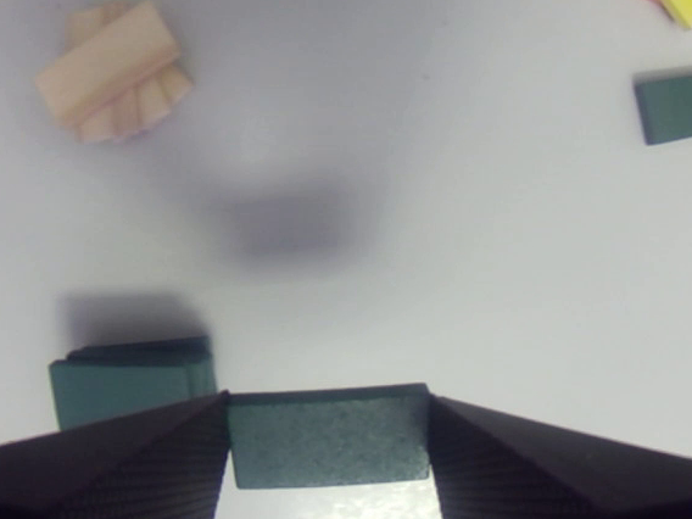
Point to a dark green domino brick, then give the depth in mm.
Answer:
[327, 444], 133 mm

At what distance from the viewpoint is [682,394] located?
184 mm

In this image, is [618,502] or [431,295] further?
[431,295]

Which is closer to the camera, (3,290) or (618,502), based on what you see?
(618,502)

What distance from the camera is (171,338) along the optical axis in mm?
166

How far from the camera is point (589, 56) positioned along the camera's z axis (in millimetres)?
163

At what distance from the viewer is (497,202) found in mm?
168

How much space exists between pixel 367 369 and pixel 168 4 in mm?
129

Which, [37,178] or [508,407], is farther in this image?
[508,407]

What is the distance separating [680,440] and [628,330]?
2.36 inches

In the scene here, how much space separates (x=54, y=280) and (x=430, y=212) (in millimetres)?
120

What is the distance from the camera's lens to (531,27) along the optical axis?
161 millimetres

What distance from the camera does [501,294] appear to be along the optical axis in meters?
0.172

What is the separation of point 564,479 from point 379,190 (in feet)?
0.363

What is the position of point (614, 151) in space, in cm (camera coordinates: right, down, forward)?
(8.9, -3.6, 16.8)

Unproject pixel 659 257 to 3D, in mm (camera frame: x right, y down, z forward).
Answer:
(110, -1, 175)

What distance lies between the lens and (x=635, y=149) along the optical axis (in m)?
0.169

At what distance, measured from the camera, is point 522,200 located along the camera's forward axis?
0.552 feet
